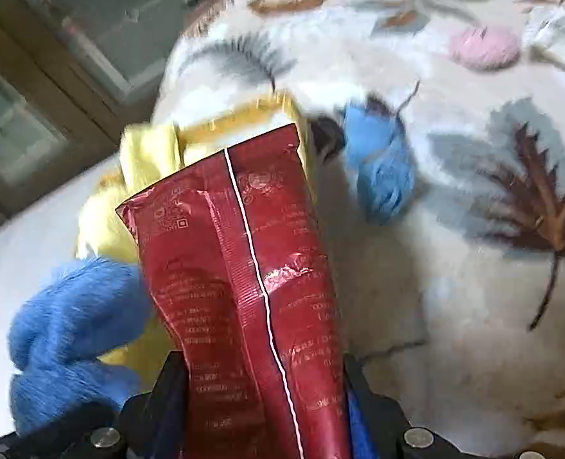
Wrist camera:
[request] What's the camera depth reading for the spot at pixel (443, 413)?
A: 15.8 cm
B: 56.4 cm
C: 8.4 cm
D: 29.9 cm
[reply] A
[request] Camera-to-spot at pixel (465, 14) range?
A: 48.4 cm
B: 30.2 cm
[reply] B
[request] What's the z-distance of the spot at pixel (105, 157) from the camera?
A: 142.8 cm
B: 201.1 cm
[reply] A
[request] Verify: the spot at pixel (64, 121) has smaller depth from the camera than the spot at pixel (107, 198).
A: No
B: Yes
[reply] A
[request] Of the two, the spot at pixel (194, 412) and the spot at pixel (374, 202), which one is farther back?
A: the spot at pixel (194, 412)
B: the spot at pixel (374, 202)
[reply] B
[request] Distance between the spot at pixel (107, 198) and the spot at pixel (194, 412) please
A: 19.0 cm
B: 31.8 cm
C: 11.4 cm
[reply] A
